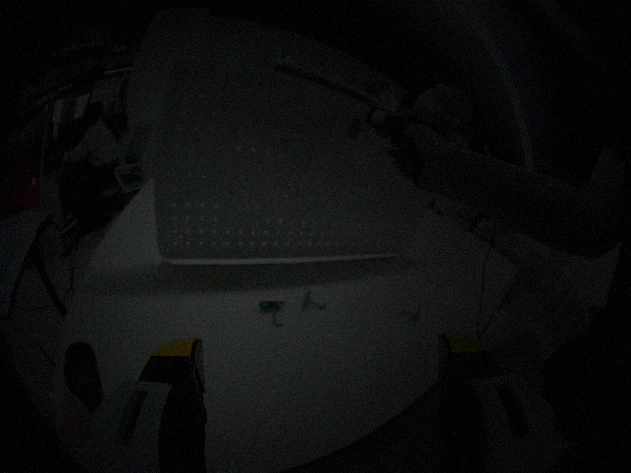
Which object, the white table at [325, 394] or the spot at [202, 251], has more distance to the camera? The spot at [202, 251].
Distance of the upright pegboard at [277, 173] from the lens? 35.1 centimeters.
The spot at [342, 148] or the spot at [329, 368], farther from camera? The spot at [342, 148].
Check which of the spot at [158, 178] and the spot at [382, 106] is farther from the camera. The spot at [382, 106].
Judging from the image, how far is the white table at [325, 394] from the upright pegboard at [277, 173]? 35.5 centimeters.
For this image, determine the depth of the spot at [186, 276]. 33.2 centimeters.
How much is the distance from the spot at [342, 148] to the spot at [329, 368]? 38.1 centimeters.
